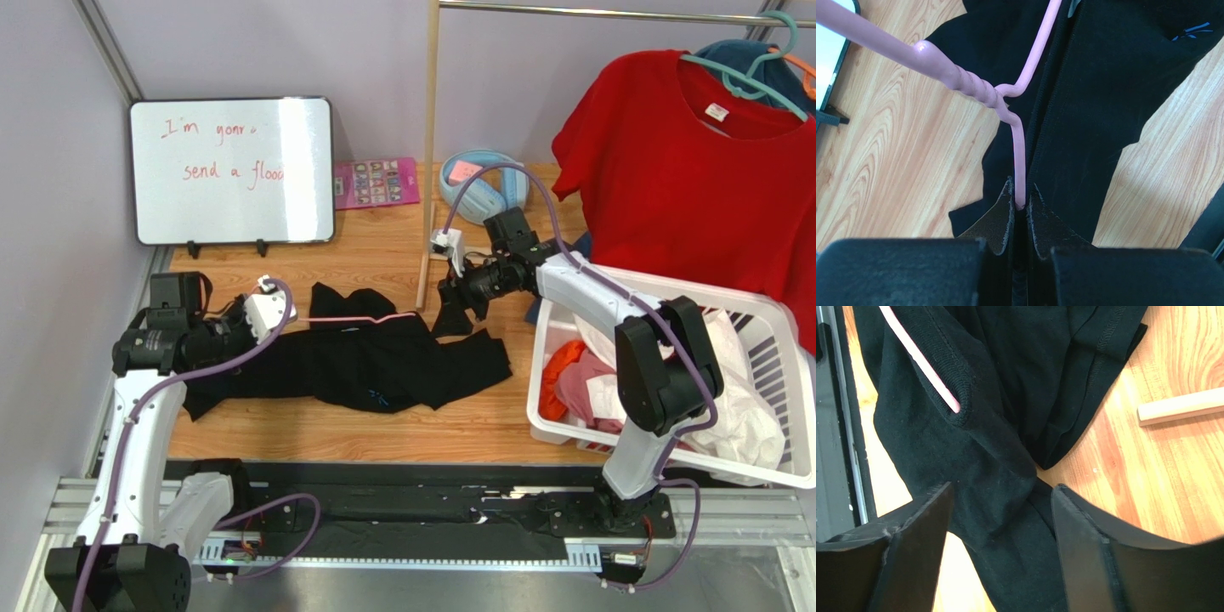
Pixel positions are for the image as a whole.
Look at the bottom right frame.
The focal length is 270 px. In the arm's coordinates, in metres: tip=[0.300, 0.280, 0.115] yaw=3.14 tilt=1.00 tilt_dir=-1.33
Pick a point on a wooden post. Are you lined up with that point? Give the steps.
Wooden post: at (1205, 402)
Spot straight below the gripper: (1039, 485)
Gap right in the picture: about 0.117 m
Gap up in the picture: about 0.055 m
Picture right, in the arm's axes = (cos(yaw), sin(yaw)) = (cos(3.14), sin(3.14)) = (-1.000, 0.002)
Picture up, in the arm's axes = (-sin(yaw), cos(yaw)) = (-0.002, -1.000)
Move = gap right * picture right + gap up * picture up = 0.117 * (-1.000, 0.002) + 0.055 * (-0.002, -1.000) = (-0.117, -0.055) m
Goal = tip + move = (0.300, 0.280) + (-0.117, -0.055) = (0.183, 0.225) m
Distance to move = sqrt((-0.117)^2 + (-0.055)^2) = 0.129 m
Lined up (within 0.02 m)? 0.129 >= 0.02, so no
